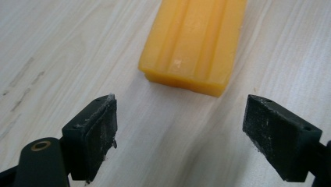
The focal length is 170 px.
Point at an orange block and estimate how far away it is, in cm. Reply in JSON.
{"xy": [195, 43], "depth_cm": 13.0}
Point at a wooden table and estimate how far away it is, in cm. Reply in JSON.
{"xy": [59, 47], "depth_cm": 19.4}
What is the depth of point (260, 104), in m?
0.082
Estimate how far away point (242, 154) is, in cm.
13.1
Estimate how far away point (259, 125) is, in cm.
8.4
